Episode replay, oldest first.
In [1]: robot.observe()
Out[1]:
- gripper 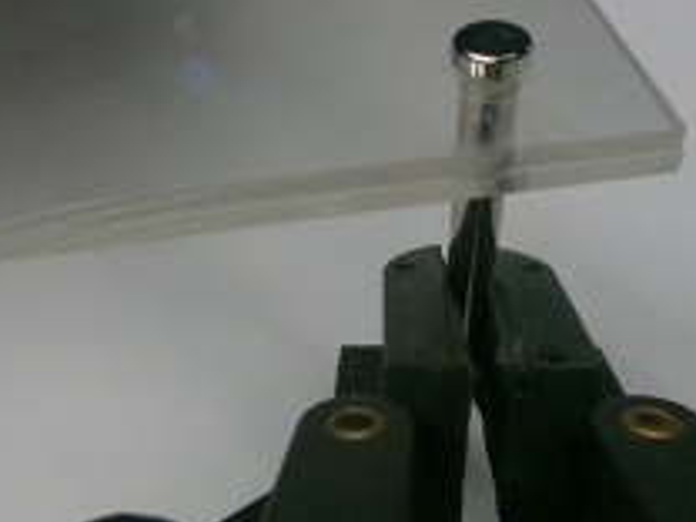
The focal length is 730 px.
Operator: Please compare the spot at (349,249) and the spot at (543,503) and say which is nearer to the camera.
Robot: The spot at (543,503) is nearer.
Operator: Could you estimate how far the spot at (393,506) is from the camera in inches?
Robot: Its depth is about 2.3in.
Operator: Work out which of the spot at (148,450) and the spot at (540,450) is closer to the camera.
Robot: The spot at (540,450) is nearer.
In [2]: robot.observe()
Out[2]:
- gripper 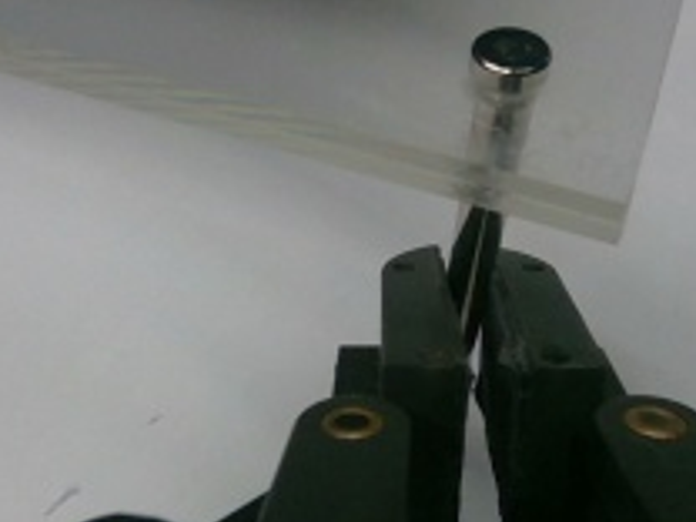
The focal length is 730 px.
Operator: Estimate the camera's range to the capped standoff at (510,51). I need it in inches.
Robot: The camera is 3.1in from the capped standoff at (510,51).
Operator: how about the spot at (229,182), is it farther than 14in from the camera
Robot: No.
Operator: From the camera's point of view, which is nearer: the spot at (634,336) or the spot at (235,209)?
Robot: The spot at (634,336) is in front.
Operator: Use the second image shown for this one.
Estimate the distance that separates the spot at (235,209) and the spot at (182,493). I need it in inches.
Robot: Estimated: 2.2in.
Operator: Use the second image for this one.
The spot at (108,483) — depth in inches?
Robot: Roughly 4.9in.
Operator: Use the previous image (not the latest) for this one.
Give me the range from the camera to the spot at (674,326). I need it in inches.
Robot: 5.0in, roughly.
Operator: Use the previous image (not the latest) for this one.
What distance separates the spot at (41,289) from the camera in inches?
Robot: Somewhere near 5.4in.
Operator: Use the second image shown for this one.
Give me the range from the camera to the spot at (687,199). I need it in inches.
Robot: 5.4in, roughly.
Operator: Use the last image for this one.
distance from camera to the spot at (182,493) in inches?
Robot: 4.8in.
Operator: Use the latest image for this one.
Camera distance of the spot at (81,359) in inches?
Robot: About 5.4in from the camera.
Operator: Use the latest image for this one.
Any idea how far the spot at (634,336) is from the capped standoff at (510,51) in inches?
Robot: My estimate is 2.7in.
